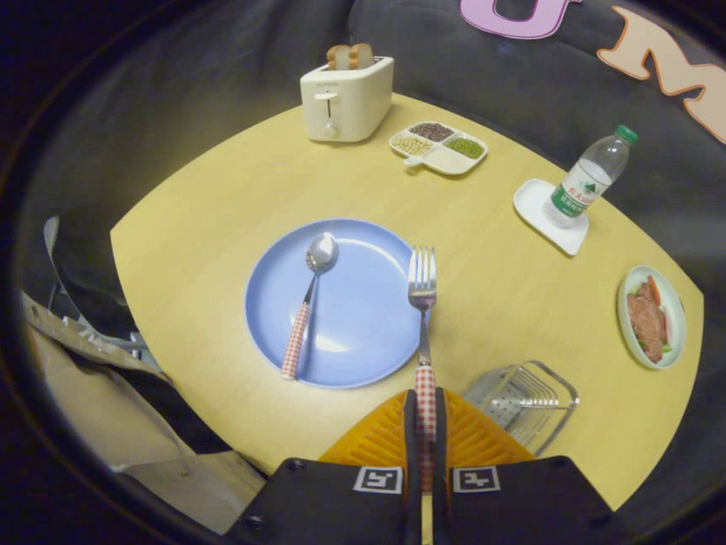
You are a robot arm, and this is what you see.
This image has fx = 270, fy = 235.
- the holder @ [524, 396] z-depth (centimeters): 23.4
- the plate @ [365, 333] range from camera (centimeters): 28.8
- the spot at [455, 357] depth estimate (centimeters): 27.4
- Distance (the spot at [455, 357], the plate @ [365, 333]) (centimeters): 10.3
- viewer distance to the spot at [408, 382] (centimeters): 26.5
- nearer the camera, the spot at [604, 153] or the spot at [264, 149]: spot at [604, 153]
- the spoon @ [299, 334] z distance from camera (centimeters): 27.4
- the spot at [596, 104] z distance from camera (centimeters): 29.3
